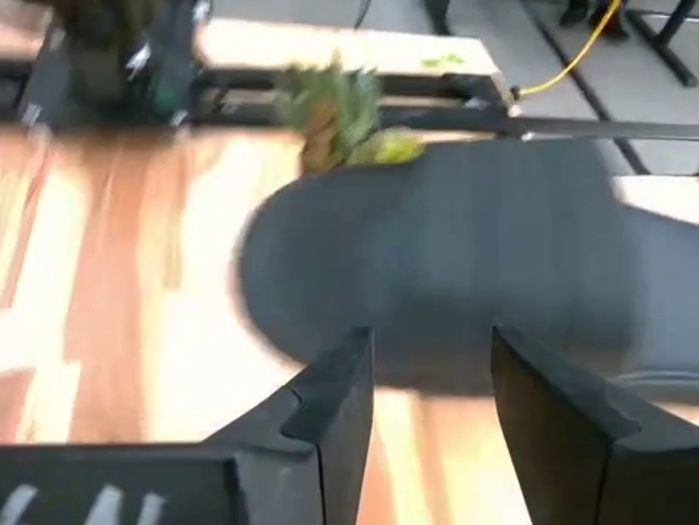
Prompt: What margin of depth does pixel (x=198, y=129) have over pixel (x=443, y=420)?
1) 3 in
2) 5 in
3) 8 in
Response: 2

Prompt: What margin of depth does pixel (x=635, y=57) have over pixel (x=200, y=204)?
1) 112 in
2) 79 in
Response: 2

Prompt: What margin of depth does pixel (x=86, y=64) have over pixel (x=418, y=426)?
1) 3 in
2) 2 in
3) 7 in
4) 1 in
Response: 1

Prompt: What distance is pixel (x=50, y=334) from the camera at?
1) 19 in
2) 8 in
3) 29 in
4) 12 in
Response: 4

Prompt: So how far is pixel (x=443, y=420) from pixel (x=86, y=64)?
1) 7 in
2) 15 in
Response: 2

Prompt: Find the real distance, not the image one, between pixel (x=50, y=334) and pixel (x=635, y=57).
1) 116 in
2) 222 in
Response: 1

